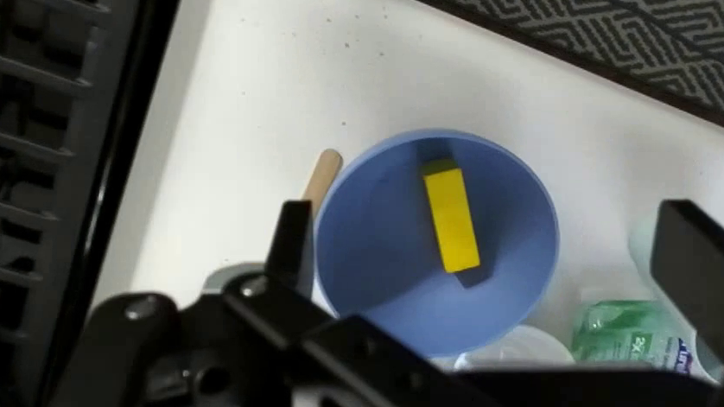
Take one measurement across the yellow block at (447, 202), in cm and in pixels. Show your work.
Physical size ~ 8.6 cm
Edges: (438, 160), (463, 270)
Size in pixels = sqrt((463 - 438)**2 + (270 - 160)**2) = 113 px
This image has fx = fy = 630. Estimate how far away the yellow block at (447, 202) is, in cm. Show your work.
Distance = focal length * physical size / size in pixels = 630 * 8.6 / 113 = 47.9 cm
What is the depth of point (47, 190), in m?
0.47
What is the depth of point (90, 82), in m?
0.42
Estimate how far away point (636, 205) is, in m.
0.51
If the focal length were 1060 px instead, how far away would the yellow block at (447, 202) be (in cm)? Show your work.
Distance = focal length * physical size / size in pixels = 1060 * 8.6 / 113 = 80.7 cm
